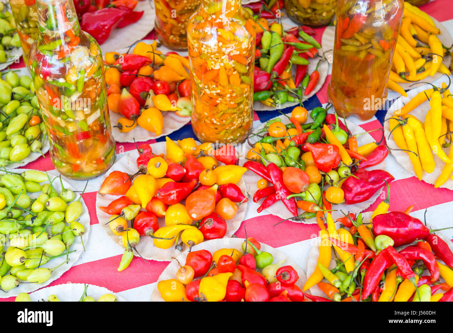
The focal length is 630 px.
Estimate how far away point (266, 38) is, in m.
0.87
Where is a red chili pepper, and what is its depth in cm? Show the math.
Position in the image: (399, 227)
Edge pixels: (373, 222), (429, 233)
Span in pixels = √((429 − 373)² + (233 − 222)²) = 57 px
Physical span ≈ 6.1 cm
Depth = focal length × physical span ÷ span in pixels = 630 × 6.1 ÷ 57 = 67.4 cm
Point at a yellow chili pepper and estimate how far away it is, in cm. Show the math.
Position in the image: (321, 260)
Edge pixels: (307, 289), (328, 232)
Span in pixels = √((328 − 307)² + (289 − 232)²) = 61 px
Physical span ≈ 6.4 cm
Depth = focal length × physical span ÷ span in pixels = 630 × 6.4 ÷ 61 = 66.1 cm
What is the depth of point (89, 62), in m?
0.66
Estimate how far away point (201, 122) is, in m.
0.77
